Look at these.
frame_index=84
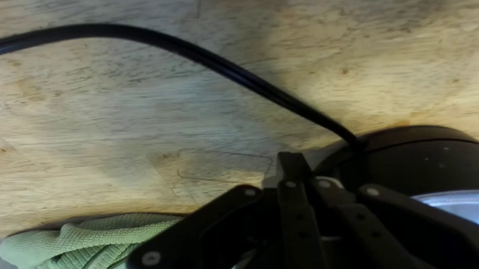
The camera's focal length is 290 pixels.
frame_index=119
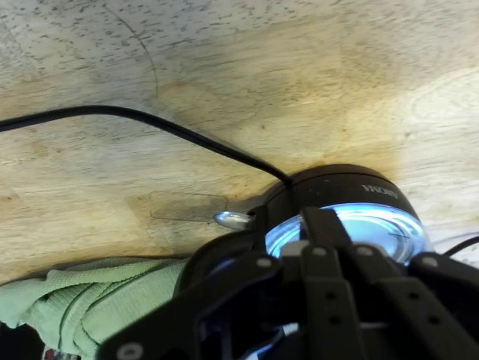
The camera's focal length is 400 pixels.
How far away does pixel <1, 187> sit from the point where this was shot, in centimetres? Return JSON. {"value_cm": 34.8}
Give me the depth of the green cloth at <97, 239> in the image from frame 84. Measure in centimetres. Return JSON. {"value_cm": 25.8}
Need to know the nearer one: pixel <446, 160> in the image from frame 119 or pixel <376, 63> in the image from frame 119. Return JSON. {"value": "pixel <376, 63> in the image from frame 119"}
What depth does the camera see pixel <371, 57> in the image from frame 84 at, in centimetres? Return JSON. {"value_cm": 15.3}
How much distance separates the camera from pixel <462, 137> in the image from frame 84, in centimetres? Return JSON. {"value_cm": 18.6}
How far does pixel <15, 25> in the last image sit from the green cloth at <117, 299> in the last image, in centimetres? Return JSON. {"value_cm": 26.9}
